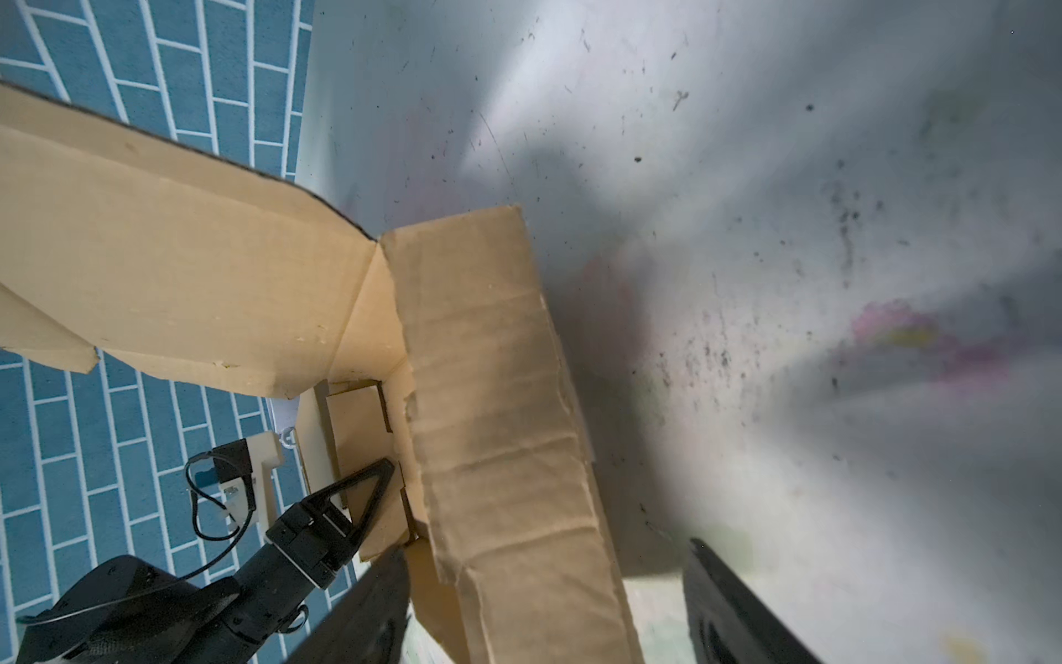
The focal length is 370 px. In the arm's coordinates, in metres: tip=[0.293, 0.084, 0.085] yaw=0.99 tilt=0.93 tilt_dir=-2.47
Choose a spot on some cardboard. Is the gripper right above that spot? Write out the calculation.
Cardboard: at (171, 259)
Going straight down, the gripper lands at: (607, 516)
Error right in the image ≈ -0.164 m
Error up in the image ≈ 0.069 m
Image right, in the arm's axes = (cos(yaw), sin(yaw)) = (cos(0.99), sin(0.99)) = (0.549, 0.836)
Image up, in the arm's axes = (-sin(yaw), cos(yaw)) = (-0.836, 0.549)
Move = error right × image right + error up × image up = -0.164 × (0.549, 0.836) + 0.069 × (-0.836, 0.549) = (-0.148, -0.099) m
Goal = tip + move = (0.293, 0.084) + (-0.148, -0.099) = (0.145, -0.015) m
Length of the move = √((-0.148)² + (-0.099)²) = 0.178 m
Lined up (within 0.02 m)? 0.178 ≥ 0.02, so no
